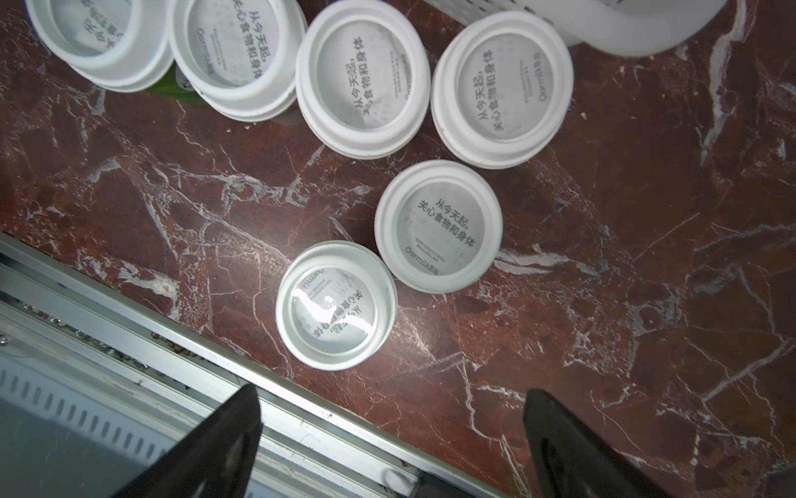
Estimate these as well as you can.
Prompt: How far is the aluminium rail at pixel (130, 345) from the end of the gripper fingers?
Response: The aluminium rail at pixel (130, 345) is located 28.0 centimeters from the end effector's fingertips.

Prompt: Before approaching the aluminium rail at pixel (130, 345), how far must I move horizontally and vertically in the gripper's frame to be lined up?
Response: The in-plane displacement from the gripper axis to the aluminium rail at pixel (130, 345) amounts to 23.3 centimeters to the left and 9.8 centimeters down.

